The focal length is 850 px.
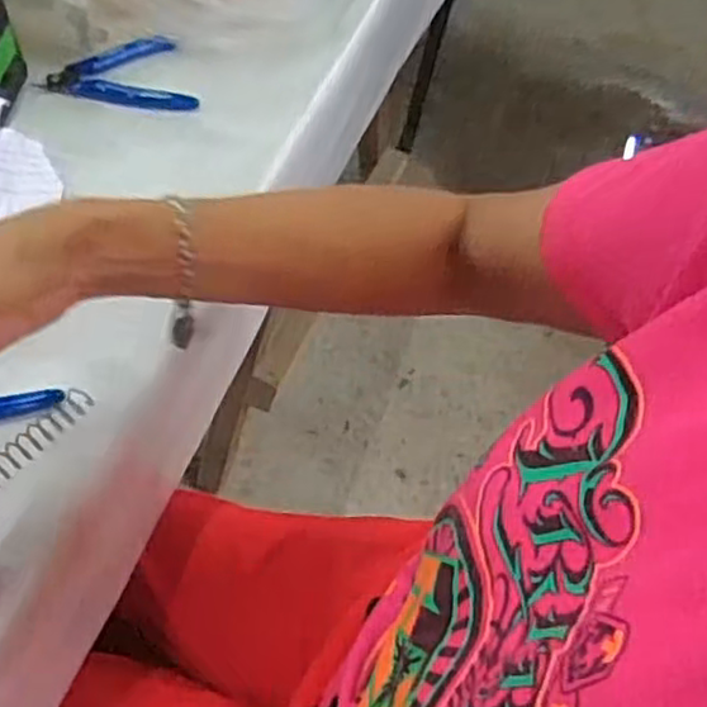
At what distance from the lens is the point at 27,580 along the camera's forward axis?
44.2 cm

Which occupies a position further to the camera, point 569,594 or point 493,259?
point 493,259

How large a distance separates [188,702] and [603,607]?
0.420 m

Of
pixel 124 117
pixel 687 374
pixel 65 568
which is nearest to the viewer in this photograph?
pixel 687 374

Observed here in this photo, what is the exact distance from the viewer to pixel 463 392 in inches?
54.76

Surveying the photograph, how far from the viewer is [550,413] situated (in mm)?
339

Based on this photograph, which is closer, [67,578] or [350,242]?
[350,242]

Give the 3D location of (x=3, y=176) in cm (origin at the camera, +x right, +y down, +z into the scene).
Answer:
(-22.7, -11.4, 54.4)

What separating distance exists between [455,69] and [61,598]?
162.4 centimetres

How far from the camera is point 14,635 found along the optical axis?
0.443 m

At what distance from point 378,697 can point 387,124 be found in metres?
1.248

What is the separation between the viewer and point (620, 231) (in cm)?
34.3

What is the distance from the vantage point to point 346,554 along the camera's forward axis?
623mm

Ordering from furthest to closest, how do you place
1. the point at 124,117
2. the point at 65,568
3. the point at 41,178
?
1. the point at 124,117
2. the point at 41,178
3. the point at 65,568

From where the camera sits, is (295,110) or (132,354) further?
(295,110)

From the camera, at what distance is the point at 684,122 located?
1.870 metres

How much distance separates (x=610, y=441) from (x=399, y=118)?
4.181 ft

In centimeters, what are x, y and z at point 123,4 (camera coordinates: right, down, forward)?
(-17.3, -26.2, 63.4)

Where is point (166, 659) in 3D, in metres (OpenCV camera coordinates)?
(-0.146, 0.239, 0.654)

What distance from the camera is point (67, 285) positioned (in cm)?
38.0

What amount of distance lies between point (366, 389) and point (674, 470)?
111.8cm

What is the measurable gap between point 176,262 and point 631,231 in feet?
0.675

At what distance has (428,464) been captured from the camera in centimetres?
135.6
